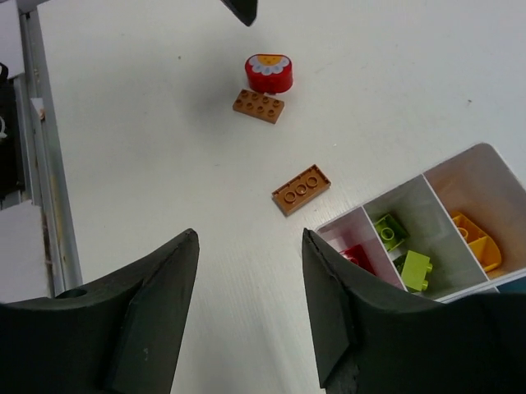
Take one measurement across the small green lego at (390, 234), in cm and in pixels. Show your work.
Actual span ≈ 3.2 cm
Opposite edges: (379, 220), (399, 244)
Span in pixels = √((399 − 379)² + (244 − 220)²) = 31 px
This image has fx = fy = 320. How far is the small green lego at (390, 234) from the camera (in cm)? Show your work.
Distance from the camera = focal length × actual span / span in pixels = 320 × 3.2 / 31 = 33.0 cm
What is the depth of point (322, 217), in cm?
37.6
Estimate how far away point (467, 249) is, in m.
0.238
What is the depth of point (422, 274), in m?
0.278
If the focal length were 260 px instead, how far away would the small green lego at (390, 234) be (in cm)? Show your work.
Distance from the camera = focal length × actual span / span in pixels = 260 × 3.2 / 31 = 26.8 cm
